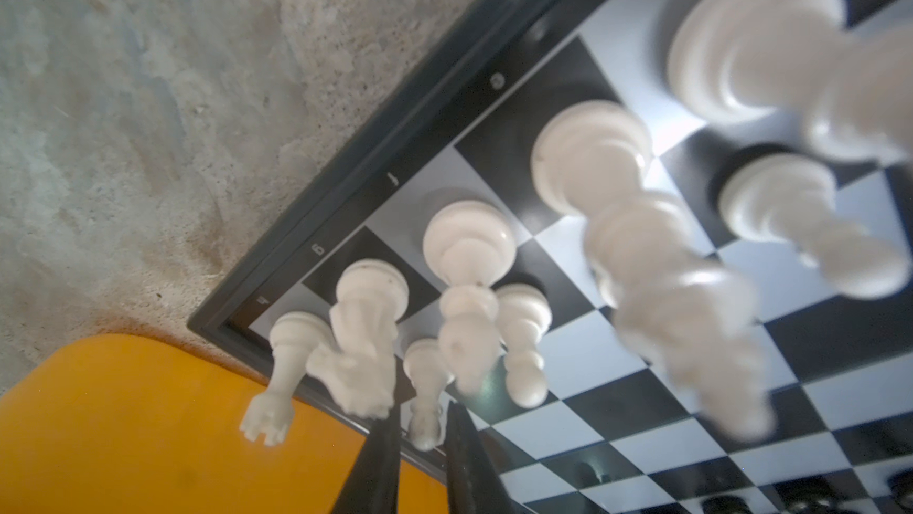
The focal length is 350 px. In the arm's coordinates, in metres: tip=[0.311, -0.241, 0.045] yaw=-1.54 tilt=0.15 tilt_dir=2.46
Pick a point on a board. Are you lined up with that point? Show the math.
Board: at (830, 342)
Where the gripper would land: (425, 364)
Offset right in the image ≈ 0.100 m
Offset up in the image ≈ 0.024 m
Image right, in the arm's axes = (cos(yaw), sin(yaw)) = (cos(-1.54), sin(-1.54)) = (0.031, -1.000)
Image up, in the arm's axes = (-sin(yaw), cos(yaw)) = (1.000, 0.031)
Move = offset right · image right + offset up · image up = 0.100 · (0.031, -1.000) + 0.024 · (1.000, 0.031) = (0.027, -0.099) m
Target = tip + move = (0.311, -0.241) + (0.027, -0.099) = (0.338, -0.340) m
Length of the move = √(0.027² + (-0.099)²) = 0.103 m
Lined up (within 0.02 m)? 0.103 ≥ 0.02, so no
